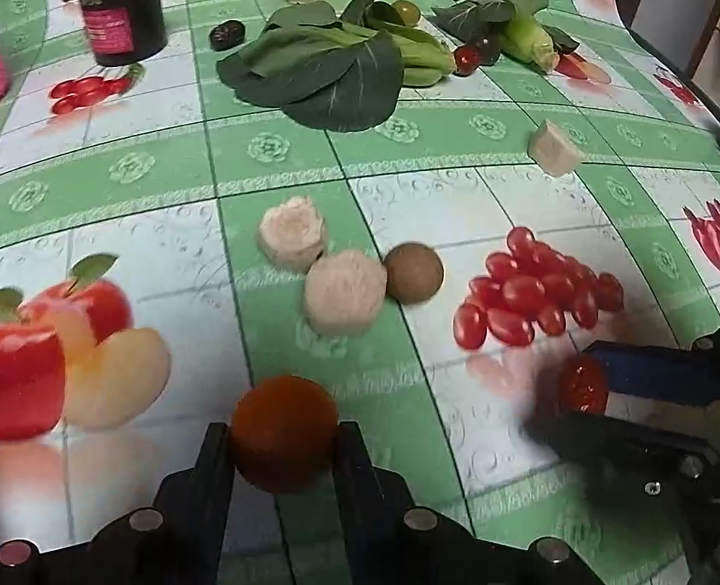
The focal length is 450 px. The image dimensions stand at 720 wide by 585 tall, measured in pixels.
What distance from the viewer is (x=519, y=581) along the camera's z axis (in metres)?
0.065

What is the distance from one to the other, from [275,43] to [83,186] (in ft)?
0.436

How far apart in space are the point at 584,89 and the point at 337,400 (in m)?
0.323

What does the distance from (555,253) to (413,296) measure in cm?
8.4

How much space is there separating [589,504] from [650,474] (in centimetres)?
4.6

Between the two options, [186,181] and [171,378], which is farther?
[186,181]

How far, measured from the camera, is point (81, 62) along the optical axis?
0.253 metres

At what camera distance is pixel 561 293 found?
180 mm

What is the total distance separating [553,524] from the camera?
0.418 feet

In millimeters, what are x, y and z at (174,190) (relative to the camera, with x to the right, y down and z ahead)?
(-82, -47, 184)

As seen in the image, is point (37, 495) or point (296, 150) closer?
point (37, 495)

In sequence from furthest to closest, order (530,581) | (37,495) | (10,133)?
(10,133) > (37,495) > (530,581)

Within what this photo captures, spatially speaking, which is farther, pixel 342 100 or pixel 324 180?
pixel 342 100

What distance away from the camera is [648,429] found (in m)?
0.102

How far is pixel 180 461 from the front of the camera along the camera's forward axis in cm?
12.3

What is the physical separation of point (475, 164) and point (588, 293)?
8.5 cm

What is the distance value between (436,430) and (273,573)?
0.069 meters

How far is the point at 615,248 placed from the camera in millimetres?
202

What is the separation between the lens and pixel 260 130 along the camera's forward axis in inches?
8.33

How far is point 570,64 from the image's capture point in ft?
1.079

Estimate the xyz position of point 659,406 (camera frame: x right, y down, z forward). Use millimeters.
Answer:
(134, 45, 157)

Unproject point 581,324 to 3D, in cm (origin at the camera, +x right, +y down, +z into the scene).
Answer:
(9.5, 1.2, 17.3)

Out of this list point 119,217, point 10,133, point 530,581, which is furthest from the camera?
point 10,133
